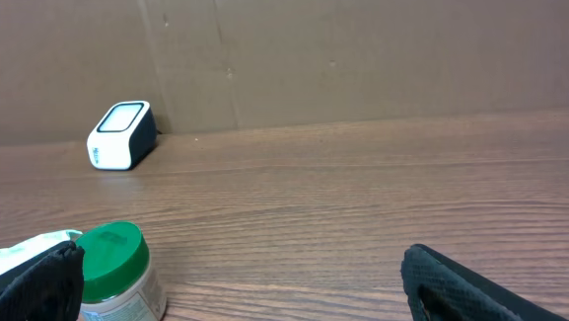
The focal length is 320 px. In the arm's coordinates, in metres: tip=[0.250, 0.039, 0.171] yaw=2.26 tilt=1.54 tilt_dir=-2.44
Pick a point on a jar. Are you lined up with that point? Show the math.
Jar: at (122, 291)
Spot straight below the gripper: below the picture
Error right in the picture ≈ -0.118 m
Error up in the picture ≈ 0.096 m
Picture right, in the arm's axes = (cos(yaw), sin(yaw)) = (cos(2.26), sin(2.26)) = (-0.636, 0.772)
Picture up, in the arm's axes = (-sin(yaw), cos(yaw)) = (-0.772, -0.636)
Move = error right * picture right + error up * picture up = -0.118 * (-0.636, 0.772) + 0.096 * (-0.772, -0.636) = (0.001, -0.152) m
New position = tip + move = (0.250, 0.039) + (0.001, -0.152) = (0.251, -0.113) m
Distance to move = sqrt(0.001^2 + (-0.152)^2) = 0.152 m
Lined up (within 0.02 m)? 0.152 >= 0.02, so no
